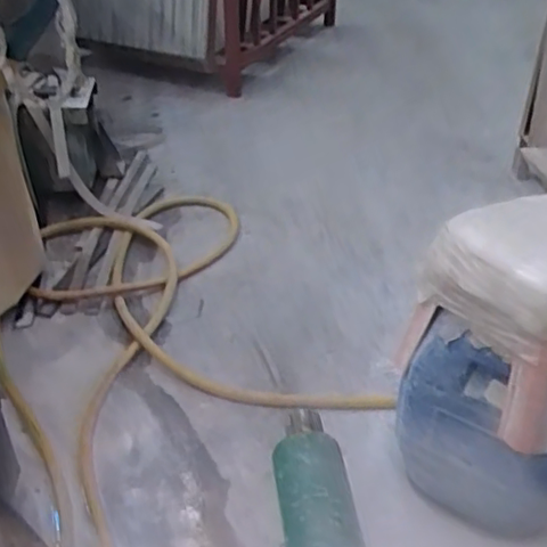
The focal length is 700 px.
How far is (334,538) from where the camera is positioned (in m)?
0.769

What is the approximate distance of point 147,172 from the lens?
8.455ft

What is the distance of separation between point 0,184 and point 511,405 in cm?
127.0

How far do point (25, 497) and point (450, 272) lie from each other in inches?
39.25

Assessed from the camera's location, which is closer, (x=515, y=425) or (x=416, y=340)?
(x=515, y=425)

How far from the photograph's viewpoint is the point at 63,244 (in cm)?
224.2

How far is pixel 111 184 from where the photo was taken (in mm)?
2484

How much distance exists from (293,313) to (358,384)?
1.029 ft

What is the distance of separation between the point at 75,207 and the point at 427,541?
1.546 m

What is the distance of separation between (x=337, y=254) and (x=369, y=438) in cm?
74.8

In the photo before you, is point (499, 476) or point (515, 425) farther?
point (499, 476)

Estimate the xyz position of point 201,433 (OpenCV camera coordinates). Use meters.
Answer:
(-0.181, 0.400, 1.750)

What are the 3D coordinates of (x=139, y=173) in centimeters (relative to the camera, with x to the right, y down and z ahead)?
(-48.4, -36.0, 252.1)

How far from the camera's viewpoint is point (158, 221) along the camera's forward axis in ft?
7.772

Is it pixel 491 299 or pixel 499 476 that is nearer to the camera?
pixel 491 299

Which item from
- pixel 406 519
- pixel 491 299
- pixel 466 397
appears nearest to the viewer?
pixel 491 299

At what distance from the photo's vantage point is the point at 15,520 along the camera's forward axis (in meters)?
1.405

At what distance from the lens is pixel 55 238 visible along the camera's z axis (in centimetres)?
225.9

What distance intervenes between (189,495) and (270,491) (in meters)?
0.183

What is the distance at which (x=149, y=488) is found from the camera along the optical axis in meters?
1.570

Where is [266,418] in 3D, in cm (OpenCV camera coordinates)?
(-1.9, 36.3, 175.4)

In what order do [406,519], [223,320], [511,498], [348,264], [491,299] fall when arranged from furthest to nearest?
[348,264], [223,320], [406,519], [511,498], [491,299]

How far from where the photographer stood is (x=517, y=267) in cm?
112.7
